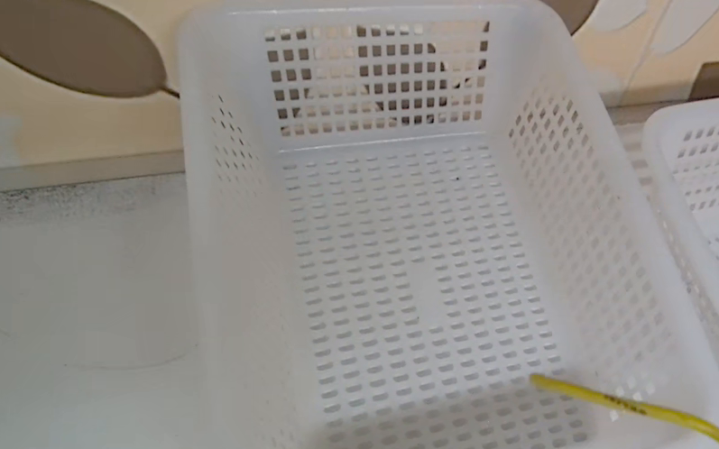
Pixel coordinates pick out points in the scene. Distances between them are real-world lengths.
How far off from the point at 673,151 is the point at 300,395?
1.014 ft

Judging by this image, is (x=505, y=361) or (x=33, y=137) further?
(x=33, y=137)

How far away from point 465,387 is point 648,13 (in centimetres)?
34.5

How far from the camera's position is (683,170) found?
0.435 meters

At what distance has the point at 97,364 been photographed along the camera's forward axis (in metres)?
0.424

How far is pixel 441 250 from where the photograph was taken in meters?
0.461

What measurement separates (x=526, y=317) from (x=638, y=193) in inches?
4.66

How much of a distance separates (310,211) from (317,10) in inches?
5.10

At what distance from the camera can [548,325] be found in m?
0.424

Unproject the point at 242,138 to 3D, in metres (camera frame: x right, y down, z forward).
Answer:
(-0.074, -0.052, 0.464)

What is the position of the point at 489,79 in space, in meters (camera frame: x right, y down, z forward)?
(0.108, -0.108, 0.500)

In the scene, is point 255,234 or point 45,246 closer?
point 255,234

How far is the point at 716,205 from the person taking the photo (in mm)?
468

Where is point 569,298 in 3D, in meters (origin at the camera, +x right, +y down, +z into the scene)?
(0.153, 0.050, 0.418)

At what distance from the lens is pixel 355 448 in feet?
1.244

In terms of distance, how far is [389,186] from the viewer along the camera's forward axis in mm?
496

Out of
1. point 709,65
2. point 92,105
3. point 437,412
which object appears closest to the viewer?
point 437,412

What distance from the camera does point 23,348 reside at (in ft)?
1.422

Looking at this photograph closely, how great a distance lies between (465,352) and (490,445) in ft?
0.212

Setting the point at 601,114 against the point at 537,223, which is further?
the point at 537,223

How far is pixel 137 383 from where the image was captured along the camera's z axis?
0.415m

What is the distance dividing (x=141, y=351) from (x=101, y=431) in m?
0.052

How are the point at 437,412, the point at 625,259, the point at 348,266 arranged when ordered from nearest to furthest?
the point at 625,259 → the point at 437,412 → the point at 348,266
